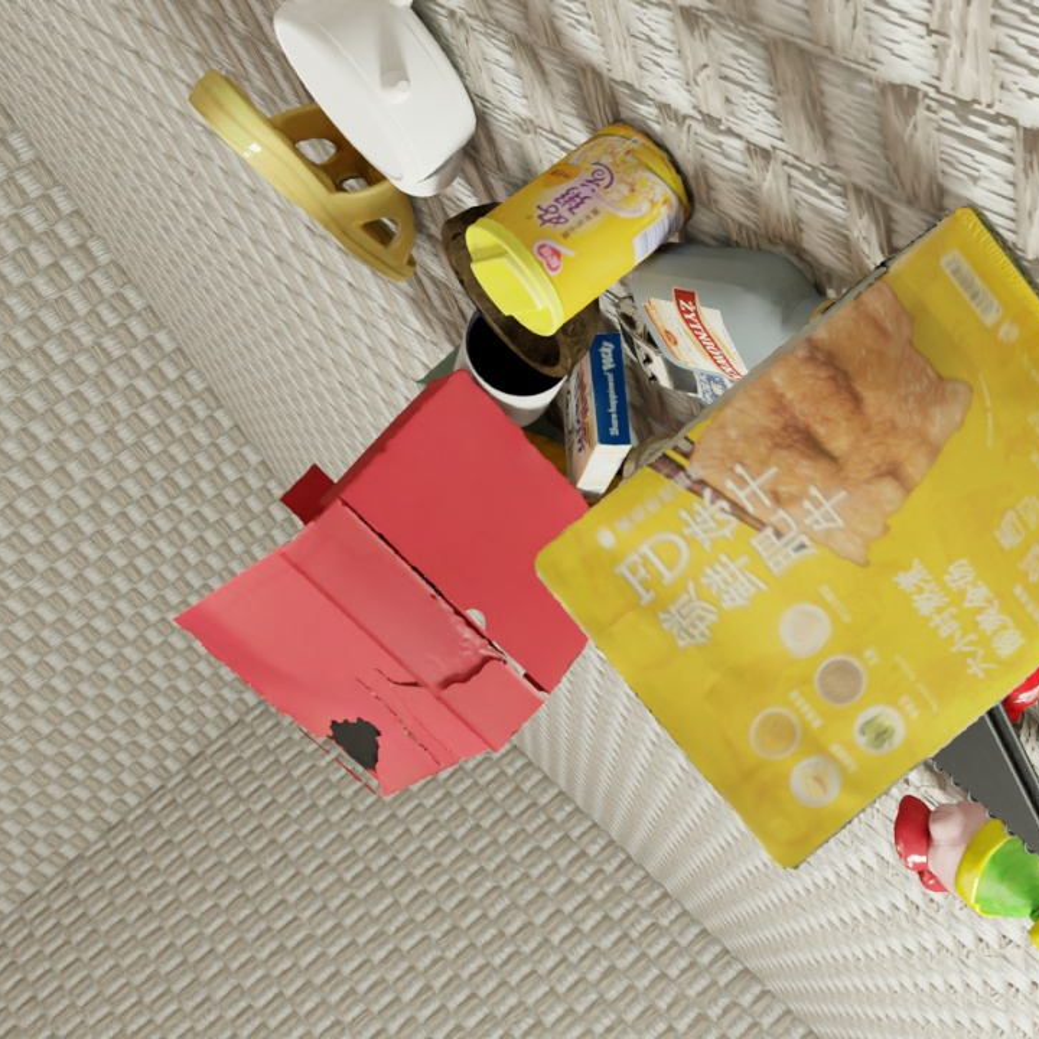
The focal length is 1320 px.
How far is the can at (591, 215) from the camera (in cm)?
68.4
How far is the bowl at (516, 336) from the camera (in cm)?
84.9
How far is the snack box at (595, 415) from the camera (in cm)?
94.6
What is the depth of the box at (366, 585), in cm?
93.2
